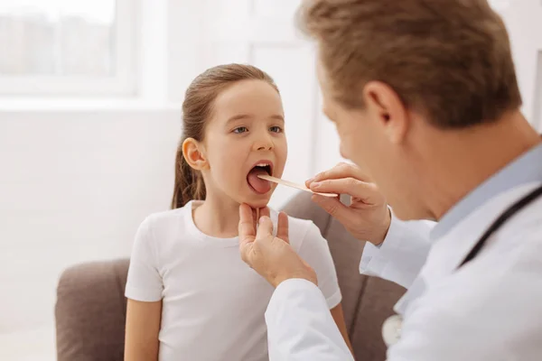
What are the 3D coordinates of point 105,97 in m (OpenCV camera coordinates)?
(-0.75, -0.38, 3.00)

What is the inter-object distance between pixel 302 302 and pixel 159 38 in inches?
83.1

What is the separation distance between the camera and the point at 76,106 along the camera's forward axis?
105 inches

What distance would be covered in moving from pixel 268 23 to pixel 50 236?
3.95 ft

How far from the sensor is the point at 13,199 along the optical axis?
2535 millimetres

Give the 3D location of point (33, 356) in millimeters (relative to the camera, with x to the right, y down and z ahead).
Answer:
(-895, 663, 2490)

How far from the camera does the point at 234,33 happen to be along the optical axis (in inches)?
103

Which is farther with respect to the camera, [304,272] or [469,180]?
[304,272]

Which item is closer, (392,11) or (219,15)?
(392,11)

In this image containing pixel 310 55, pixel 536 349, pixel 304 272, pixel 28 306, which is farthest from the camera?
pixel 28 306

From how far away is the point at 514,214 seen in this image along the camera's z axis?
0.70 meters

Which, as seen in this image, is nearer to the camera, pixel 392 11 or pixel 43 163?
pixel 392 11

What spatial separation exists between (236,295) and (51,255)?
5.13 ft

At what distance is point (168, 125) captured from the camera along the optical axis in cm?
275

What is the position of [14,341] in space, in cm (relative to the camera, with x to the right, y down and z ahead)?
(-101, 63, 259)

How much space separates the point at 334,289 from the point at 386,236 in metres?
0.21

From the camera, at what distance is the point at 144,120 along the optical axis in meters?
2.70

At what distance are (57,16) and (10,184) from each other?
0.83 meters

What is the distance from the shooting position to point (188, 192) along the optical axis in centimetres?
154

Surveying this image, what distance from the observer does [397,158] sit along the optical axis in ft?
2.54

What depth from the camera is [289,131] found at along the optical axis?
241 centimetres

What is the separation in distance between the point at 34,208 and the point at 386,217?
1791 mm

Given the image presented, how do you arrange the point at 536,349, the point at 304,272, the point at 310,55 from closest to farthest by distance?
the point at 536,349
the point at 304,272
the point at 310,55
